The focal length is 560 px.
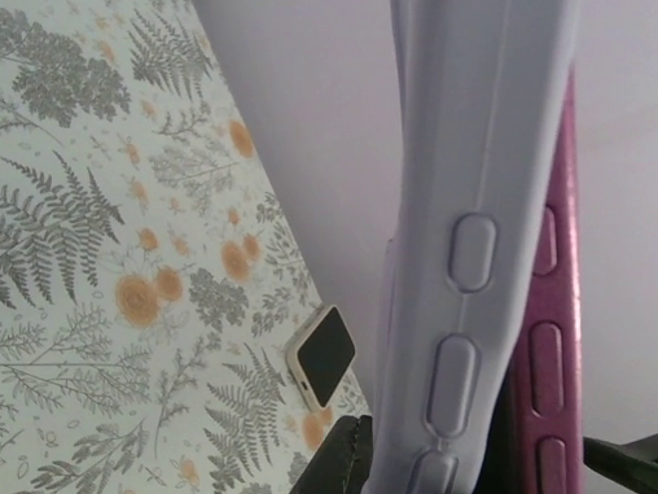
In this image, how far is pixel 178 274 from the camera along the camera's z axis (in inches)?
19.24

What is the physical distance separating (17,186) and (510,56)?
39.7cm

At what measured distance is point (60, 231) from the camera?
397 millimetres

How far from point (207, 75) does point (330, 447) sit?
0.629 meters

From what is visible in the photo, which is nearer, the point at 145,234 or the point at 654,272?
the point at 145,234

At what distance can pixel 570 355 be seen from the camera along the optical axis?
71 mm

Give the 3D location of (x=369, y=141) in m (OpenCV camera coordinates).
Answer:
(0.053, -0.133, 0.710)

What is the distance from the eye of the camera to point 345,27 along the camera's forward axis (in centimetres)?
68.6

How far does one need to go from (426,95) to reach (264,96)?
2.353ft

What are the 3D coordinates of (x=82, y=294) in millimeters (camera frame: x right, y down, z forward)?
(-164, 32, 394)

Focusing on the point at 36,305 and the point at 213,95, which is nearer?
the point at 36,305

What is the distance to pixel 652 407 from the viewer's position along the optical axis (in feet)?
2.232

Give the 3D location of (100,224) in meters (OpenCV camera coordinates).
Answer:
(-0.167, -0.016, 0.432)

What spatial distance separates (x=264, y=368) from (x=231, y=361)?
0.168 ft

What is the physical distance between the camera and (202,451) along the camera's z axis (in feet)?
1.455

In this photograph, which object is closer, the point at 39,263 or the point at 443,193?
the point at 443,193

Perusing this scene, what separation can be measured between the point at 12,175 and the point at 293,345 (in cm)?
32.0

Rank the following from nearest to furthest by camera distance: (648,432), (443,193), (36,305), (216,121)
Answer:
(443,193)
(36,305)
(216,121)
(648,432)

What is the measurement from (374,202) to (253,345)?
0.268m

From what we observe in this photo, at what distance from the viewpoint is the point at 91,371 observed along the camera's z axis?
0.381 metres

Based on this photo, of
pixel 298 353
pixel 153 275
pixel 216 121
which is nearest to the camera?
pixel 153 275

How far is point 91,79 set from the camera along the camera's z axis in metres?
0.477

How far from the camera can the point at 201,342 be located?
48.5 cm
